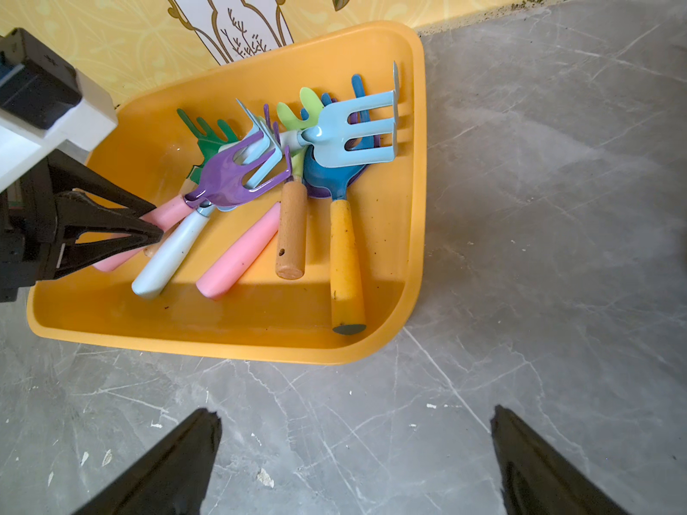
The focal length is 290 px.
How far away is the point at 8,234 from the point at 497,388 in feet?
0.994

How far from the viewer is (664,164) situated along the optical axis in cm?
19.7

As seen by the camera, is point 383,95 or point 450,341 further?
point 383,95

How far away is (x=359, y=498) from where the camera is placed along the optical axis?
0.620 feet

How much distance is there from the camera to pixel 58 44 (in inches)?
16.76

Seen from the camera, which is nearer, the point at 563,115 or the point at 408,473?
the point at 408,473

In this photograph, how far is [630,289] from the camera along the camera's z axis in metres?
0.180

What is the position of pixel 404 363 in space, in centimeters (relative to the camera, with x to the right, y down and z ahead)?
(4.4, 7.1, 20.8)

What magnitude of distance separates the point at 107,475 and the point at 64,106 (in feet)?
0.920

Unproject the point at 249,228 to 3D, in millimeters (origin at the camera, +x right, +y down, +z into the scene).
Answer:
(-87, -25, 270)

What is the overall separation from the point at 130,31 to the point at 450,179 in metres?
0.464

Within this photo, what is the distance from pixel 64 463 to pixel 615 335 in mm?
462

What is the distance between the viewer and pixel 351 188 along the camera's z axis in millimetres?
270

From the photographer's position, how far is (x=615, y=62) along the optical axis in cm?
23.3

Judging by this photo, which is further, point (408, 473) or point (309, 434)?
point (309, 434)

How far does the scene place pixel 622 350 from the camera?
17.2cm

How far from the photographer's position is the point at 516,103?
249 mm

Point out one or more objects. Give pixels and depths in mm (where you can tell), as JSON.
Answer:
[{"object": "hand rake", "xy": [232, 178], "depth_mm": 255}, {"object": "orange-yellow storage box", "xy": [237, 347]}, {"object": "yellow-handled trowel", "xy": [345, 267], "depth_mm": 214}]
